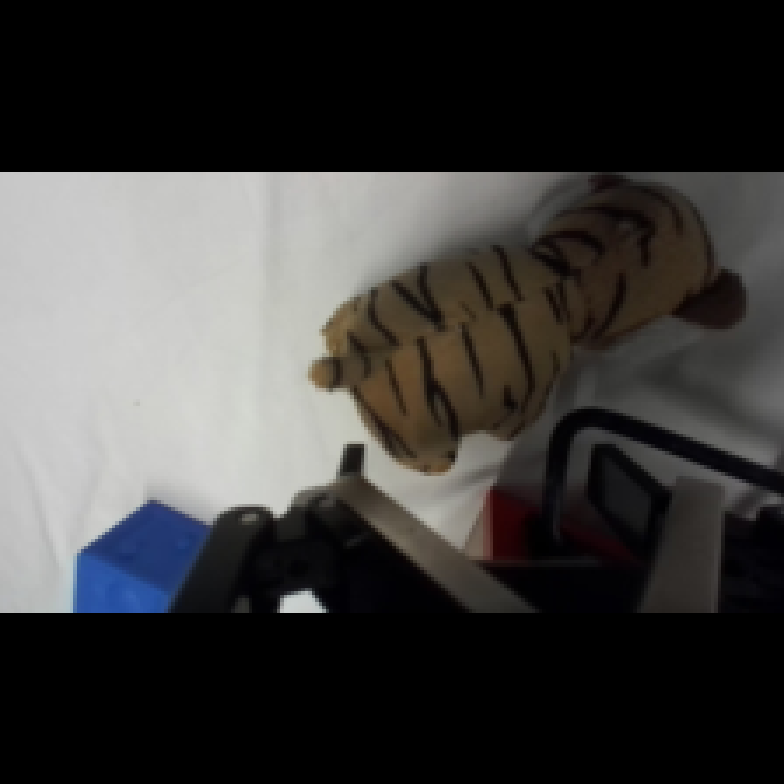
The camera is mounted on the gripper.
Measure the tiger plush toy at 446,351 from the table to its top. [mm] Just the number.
58
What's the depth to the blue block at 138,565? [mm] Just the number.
227
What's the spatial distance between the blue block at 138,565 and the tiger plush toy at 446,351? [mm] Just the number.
208
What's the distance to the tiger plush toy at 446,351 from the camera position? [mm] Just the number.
135
